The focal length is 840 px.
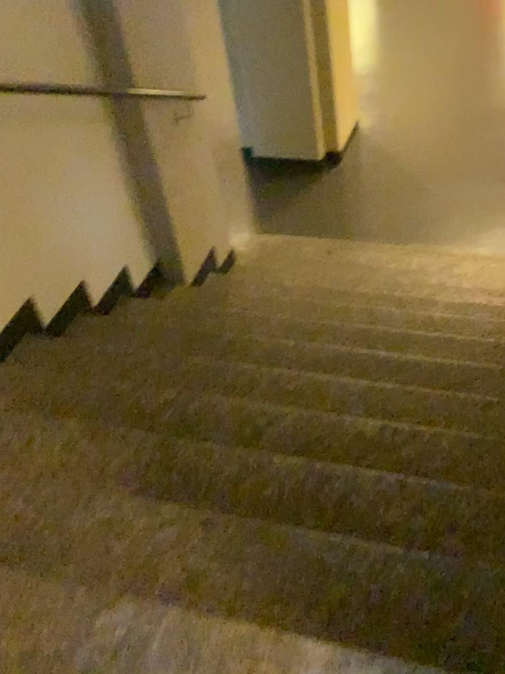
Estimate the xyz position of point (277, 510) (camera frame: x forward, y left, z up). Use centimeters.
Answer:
(198, -6, -41)

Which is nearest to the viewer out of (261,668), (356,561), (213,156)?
(261,668)

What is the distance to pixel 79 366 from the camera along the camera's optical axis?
9.50ft

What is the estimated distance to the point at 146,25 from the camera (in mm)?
3496

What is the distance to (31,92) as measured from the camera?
3012 mm

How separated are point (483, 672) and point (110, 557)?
2.52 feet

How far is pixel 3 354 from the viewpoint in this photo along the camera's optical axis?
3000 mm

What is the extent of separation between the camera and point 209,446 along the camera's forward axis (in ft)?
7.60

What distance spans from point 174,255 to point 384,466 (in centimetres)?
219

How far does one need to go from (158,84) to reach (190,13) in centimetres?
40

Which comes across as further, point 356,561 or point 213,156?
point 213,156

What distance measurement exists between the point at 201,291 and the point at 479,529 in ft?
7.91

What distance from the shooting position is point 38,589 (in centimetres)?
154

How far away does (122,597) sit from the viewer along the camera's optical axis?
5.37 feet

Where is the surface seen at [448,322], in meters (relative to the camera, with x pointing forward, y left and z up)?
(3.53, -0.83, 0.06)

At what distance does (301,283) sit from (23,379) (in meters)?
1.76

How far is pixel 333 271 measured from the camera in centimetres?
439

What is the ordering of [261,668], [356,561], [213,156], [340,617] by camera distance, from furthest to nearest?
[213,156] > [356,561] > [340,617] > [261,668]

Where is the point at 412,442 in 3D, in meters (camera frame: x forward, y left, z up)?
(2.34, -0.45, -0.30)

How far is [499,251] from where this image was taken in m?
4.90

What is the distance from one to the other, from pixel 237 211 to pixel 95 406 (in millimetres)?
2402
